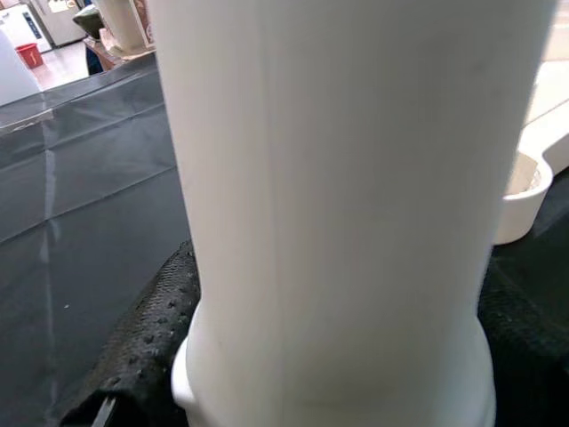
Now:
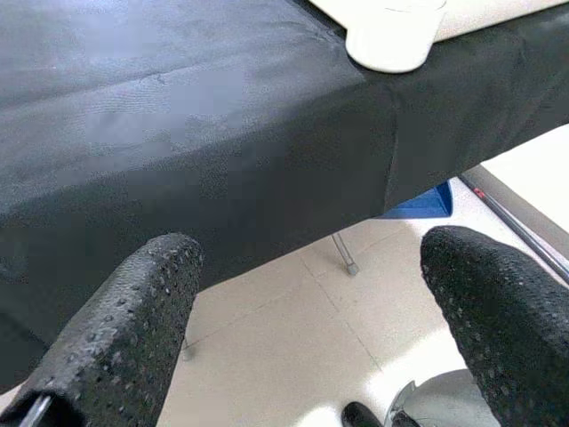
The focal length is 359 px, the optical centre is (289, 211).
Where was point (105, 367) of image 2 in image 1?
on the gripper
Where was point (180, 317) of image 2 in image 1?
on the gripper
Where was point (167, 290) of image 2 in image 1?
on the gripper
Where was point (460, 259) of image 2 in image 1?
on the gripper
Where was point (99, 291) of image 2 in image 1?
on the gripper
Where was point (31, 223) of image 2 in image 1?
out of view
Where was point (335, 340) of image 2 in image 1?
out of view
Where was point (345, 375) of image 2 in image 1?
out of view
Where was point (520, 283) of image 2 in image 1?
on the gripper
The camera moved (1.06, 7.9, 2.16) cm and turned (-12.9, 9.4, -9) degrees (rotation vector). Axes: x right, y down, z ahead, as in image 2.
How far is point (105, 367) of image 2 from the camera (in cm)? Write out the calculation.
Match in image 1: it moves with the camera, so can't triangulate
Depth by eye ~ 5.5 cm
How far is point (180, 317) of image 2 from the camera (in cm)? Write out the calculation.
Match in image 1: it moves with the camera, so can't triangulate
Depth by eye ~ 8.2 cm
